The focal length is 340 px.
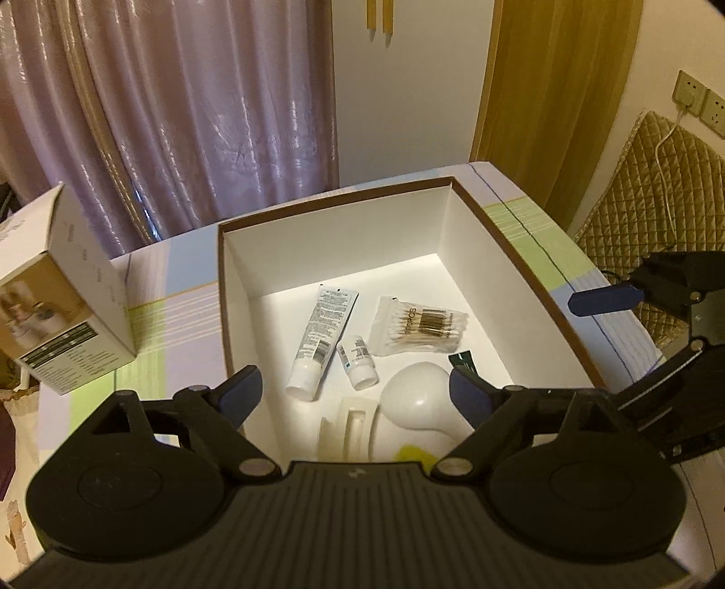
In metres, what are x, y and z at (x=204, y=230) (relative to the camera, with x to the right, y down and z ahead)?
(-0.230, -0.089, 0.469)

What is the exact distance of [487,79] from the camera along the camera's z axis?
1.519 feet

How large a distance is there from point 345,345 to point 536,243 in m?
0.33

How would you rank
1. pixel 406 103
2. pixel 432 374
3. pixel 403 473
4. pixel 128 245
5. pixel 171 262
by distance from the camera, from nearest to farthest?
pixel 403 473, pixel 432 374, pixel 171 262, pixel 406 103, pixel 128 245

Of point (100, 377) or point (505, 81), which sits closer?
point (100, 377)

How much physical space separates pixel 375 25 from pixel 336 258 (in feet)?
2.35

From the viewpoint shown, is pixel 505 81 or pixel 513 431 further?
pixel 505 81

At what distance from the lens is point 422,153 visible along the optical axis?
0.76 metres

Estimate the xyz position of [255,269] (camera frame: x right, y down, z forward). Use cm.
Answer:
(-11.0, -2.1, 35.4)

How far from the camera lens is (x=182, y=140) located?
107.8 centimetres

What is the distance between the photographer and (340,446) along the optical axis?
26.7cm

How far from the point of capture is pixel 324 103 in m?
1.22

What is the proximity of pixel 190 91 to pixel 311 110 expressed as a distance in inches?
19.51

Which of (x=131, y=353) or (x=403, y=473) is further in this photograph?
(x=131, y=353)

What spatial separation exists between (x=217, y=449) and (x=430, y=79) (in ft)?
2.44

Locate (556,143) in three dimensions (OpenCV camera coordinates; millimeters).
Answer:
(461, -338, 631)

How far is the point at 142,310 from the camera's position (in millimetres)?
377

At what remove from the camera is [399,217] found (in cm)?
36.5

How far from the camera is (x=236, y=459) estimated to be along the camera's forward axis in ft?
0.20

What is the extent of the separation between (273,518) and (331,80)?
4.593 ft

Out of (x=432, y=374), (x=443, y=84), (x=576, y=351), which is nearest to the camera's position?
(x=576, y=351)

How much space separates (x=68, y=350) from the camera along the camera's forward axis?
26.1 centimetres

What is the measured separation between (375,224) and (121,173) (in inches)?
45.87
